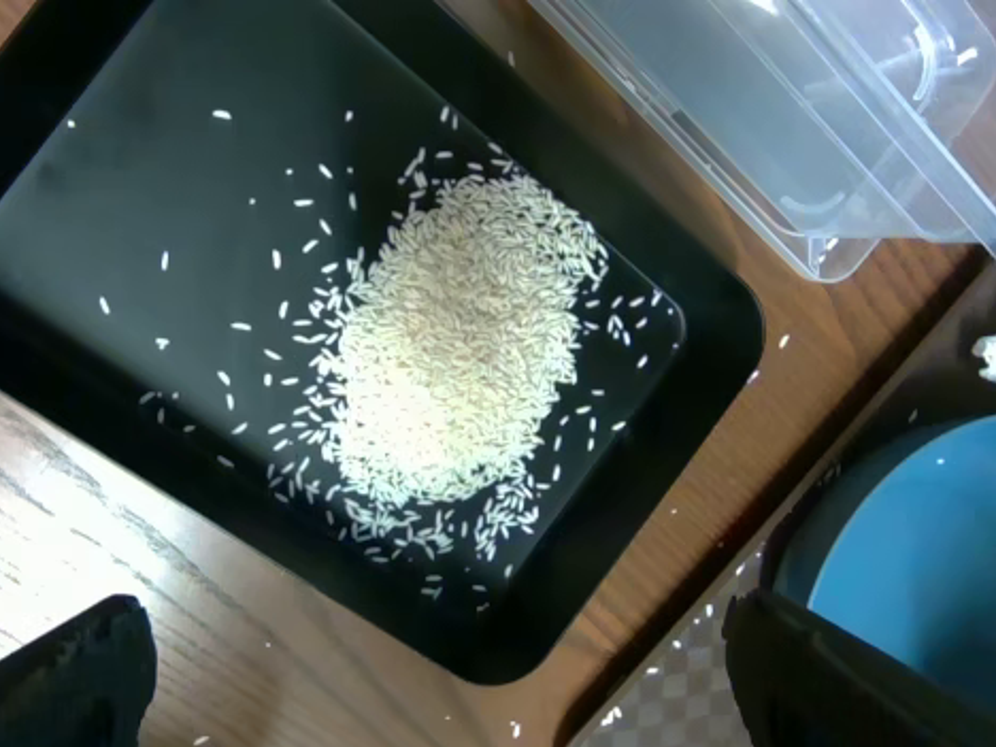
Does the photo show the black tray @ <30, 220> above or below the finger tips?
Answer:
In the photo, the black tray @ <30, 220> is above the finger tips.
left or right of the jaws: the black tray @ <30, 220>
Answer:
From what I can see, left.
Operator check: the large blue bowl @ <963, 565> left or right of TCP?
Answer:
Right, that's it.
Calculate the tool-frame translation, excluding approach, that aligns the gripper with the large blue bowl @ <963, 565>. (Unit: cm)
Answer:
Move the gripper 26.9 cm right and 16.3 cm down.
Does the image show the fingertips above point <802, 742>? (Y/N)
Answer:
Y.
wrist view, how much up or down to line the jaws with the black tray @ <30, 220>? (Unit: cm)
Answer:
1.7 cm up relative to the gripper axis.
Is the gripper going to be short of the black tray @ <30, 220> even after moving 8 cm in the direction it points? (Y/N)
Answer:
Y
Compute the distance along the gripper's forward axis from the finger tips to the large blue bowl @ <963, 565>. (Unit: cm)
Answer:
20.2 cm or so.
